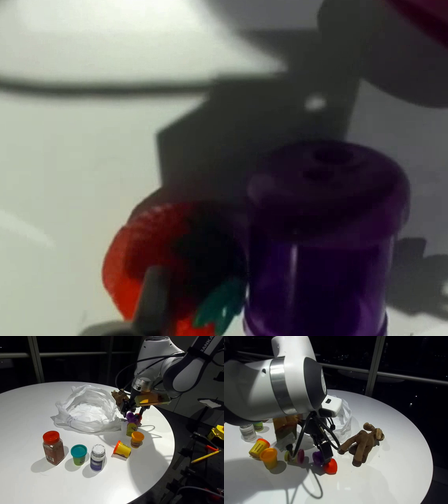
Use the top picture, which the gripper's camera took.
What depth does the camera see the strawberry located at (134, 262) at?

roughly 175 mm

which of point (364, 125) and the purple container located at (320, 274) does the camera see from farther away

point (364, 125)

What depth does the camera see point (112, 315) at?

roughly 222 mm

Work out how far point (56, 283) is from the camera's viewpoint.

roughly 216 mm

Which would the camera see as farther away: point (83, 258) or point (195, 85)?

point (83, 258)

